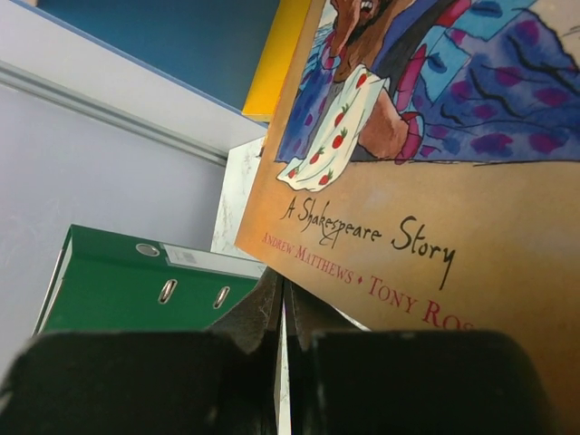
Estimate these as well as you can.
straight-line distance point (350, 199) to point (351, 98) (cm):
3.6
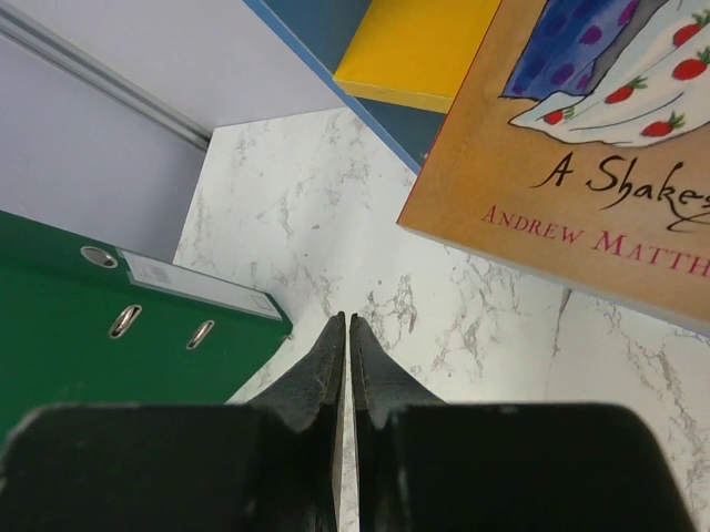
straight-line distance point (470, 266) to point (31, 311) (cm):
37.0
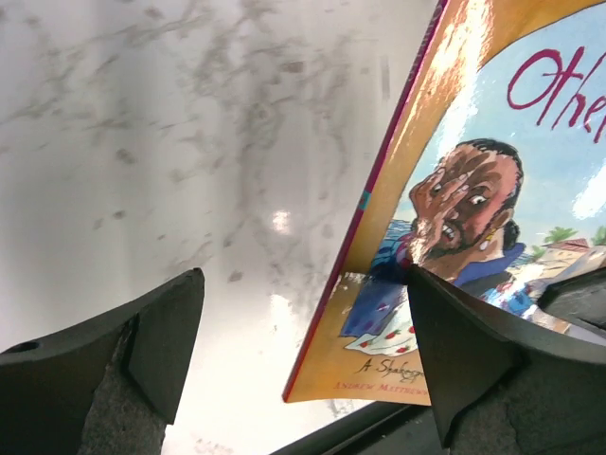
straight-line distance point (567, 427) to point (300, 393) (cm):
11.8
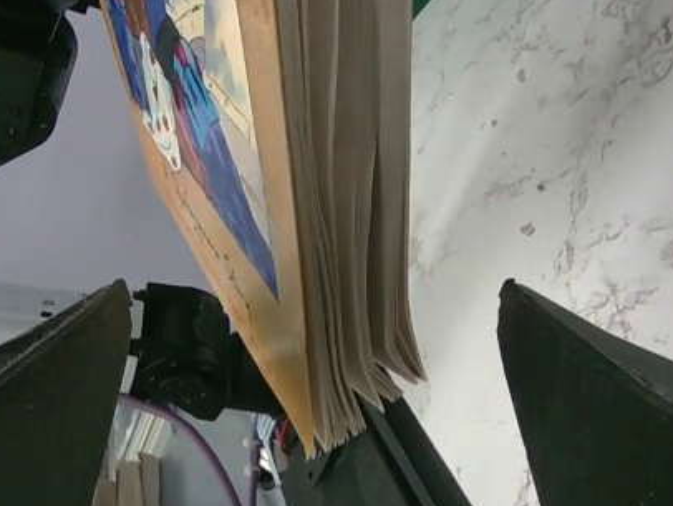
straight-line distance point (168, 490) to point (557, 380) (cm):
79.5
